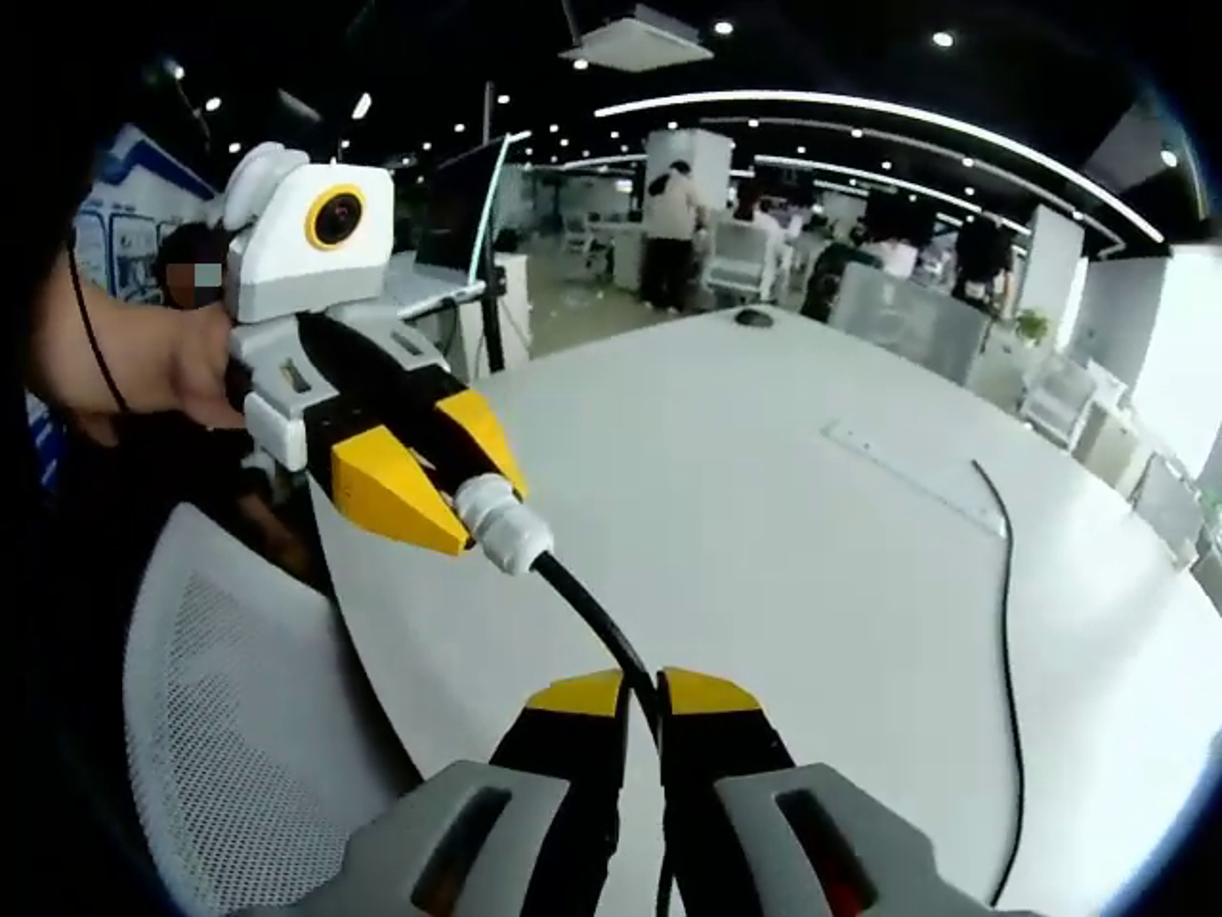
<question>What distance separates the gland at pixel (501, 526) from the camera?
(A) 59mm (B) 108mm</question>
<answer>B</answer>
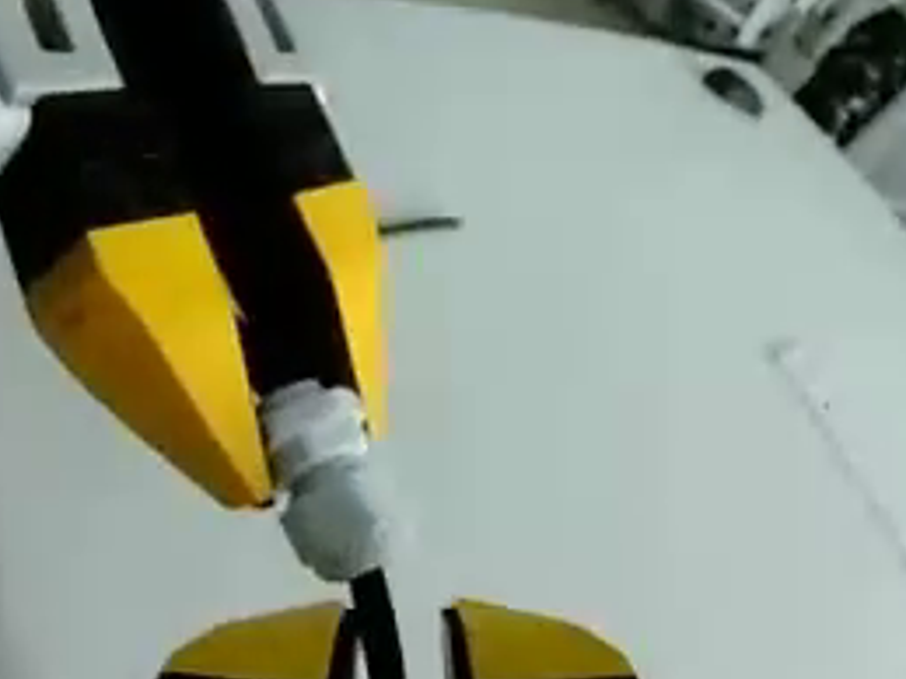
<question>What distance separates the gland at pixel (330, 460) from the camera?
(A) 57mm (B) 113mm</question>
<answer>B</answer>
